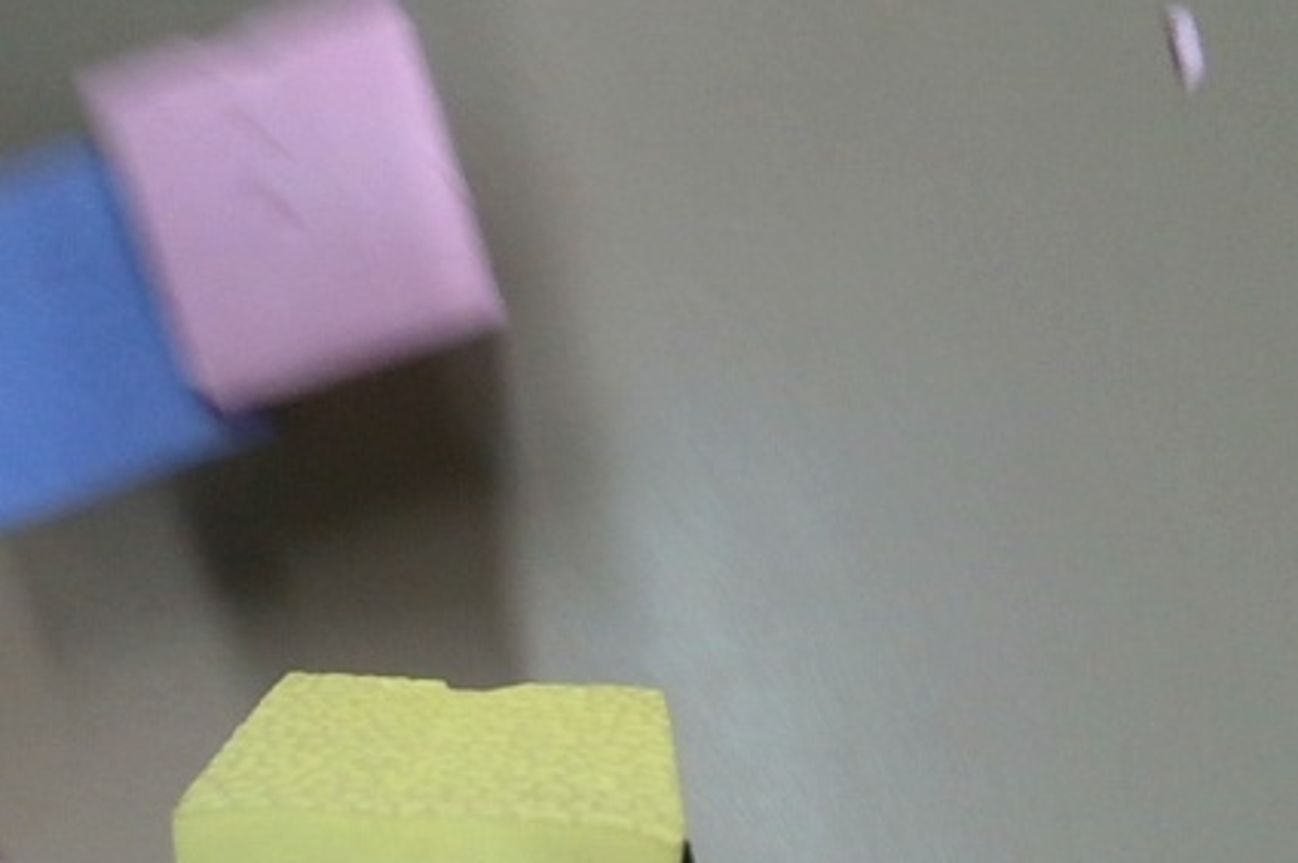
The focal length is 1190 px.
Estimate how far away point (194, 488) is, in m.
0.287
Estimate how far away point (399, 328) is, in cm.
22.9
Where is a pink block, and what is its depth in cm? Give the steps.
Location: (283, 157)
Edge pixels: (146, 247), (447, 145)
Apparent size = sqrt((447 - 146)^2 + (247 - 145)^2) = 318 px
Actual size: about 6.2 cm
Distance = focal length * actual size / apparent size = 1190 * 6.2 / 318 = 23.2 cm
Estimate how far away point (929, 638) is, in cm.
29.1
